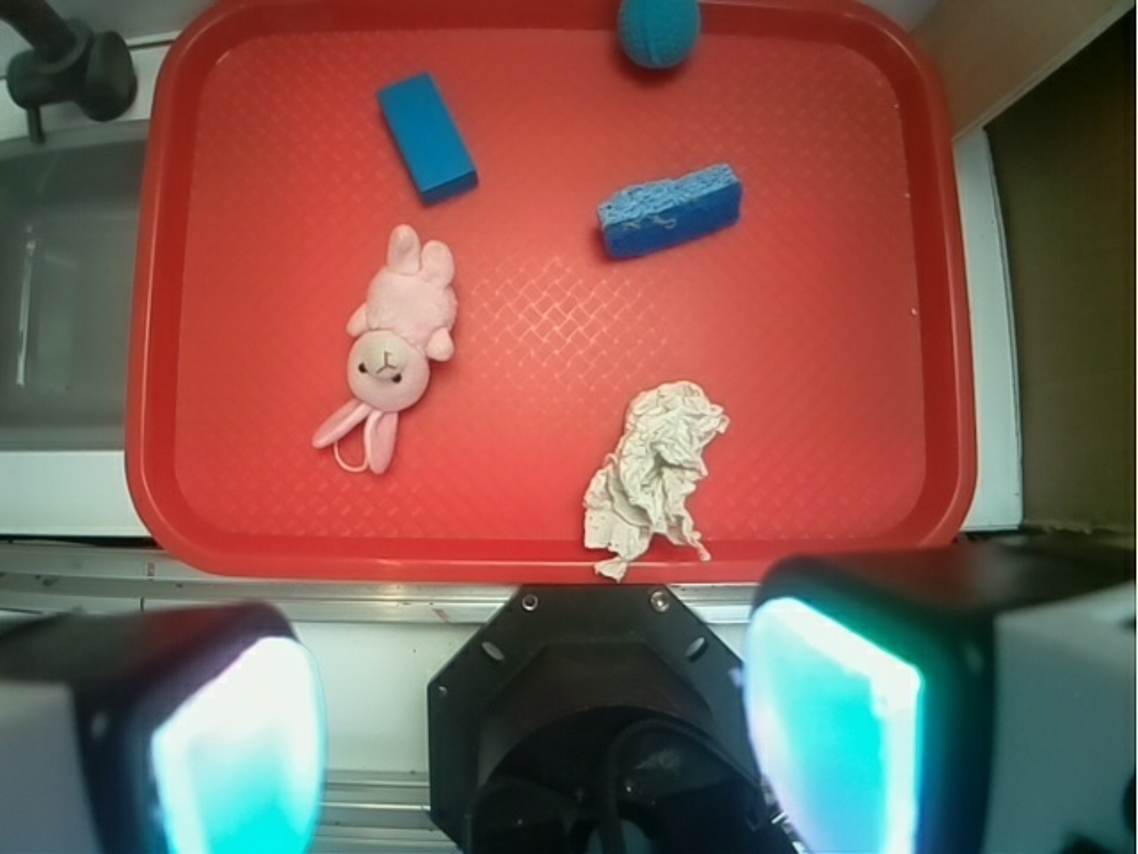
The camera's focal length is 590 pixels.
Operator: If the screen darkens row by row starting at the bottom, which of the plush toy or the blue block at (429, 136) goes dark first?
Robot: the plush toy
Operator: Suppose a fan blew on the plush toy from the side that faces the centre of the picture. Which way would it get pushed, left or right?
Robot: left
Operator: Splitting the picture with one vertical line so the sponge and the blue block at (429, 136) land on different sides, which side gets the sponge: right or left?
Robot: right
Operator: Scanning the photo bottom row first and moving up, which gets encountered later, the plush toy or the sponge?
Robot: the sponge
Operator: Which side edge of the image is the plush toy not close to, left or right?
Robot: right
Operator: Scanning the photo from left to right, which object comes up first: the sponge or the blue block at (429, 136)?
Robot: the blue block
